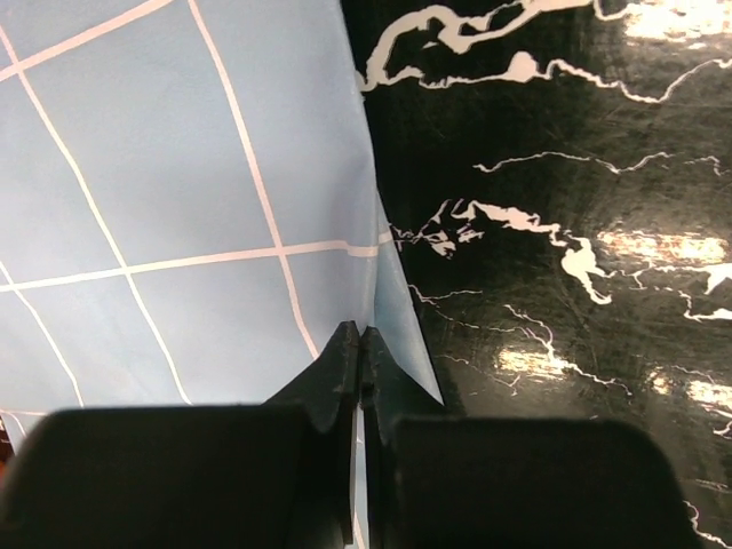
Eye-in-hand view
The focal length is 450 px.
I'd like the distance from the camera to the surface at (698,175). Answer: roughly 11.0 centimeters
I'd like the distance from the camera to the surface at (319,24). Answer: roughly 12.1 centimeters
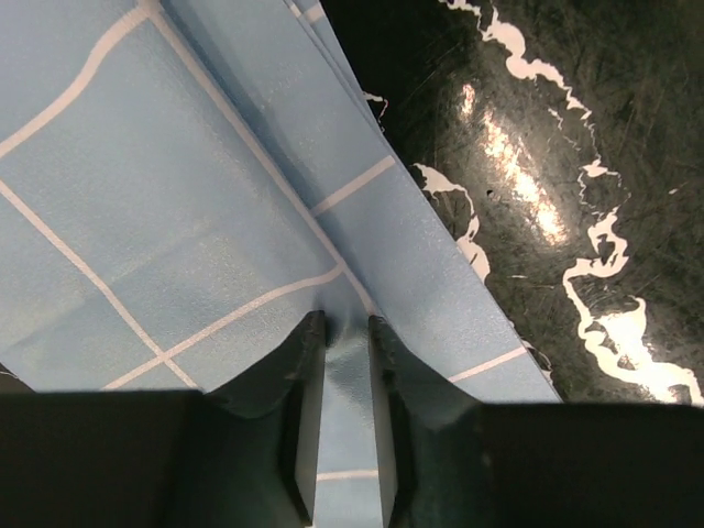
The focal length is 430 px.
I'd like the distance from the camera to the surface at (18,101). Answer: roughly 12.5 centimeters
I'd like the distance from the camera to the surface at (450,387). Answer: roughly 8.4 centimeters
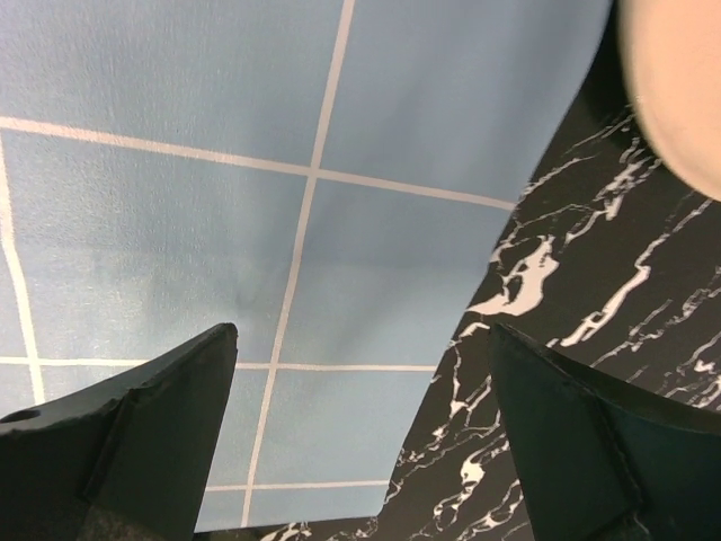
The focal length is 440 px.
I'd like the distance from the camera to the surface at (341,427). Answer: roughly 21.2 centimeters
I'd like the distance from the camera to the surface at (313,148). Answer: roughly 13.2 centimeters
